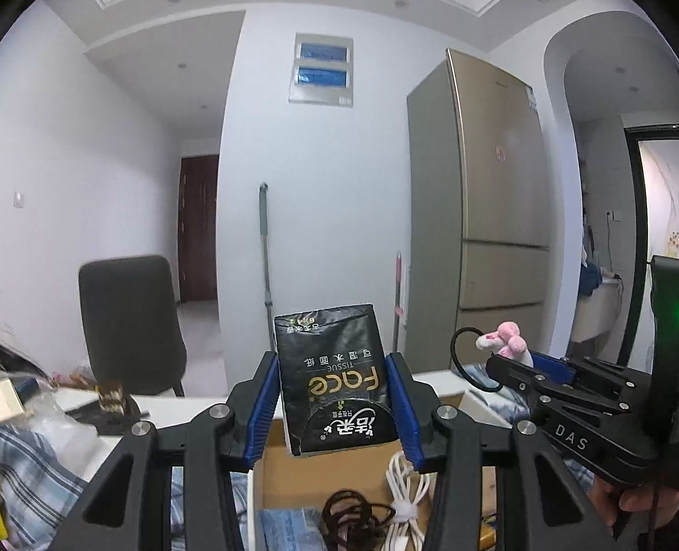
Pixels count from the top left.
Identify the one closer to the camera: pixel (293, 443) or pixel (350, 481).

Pixel (293, 443).

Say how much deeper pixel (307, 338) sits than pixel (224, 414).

Approximately 48 millimetres.

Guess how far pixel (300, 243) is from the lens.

Approximately 1294 millimetres.

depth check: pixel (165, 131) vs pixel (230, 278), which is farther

Pixel (165, 131).

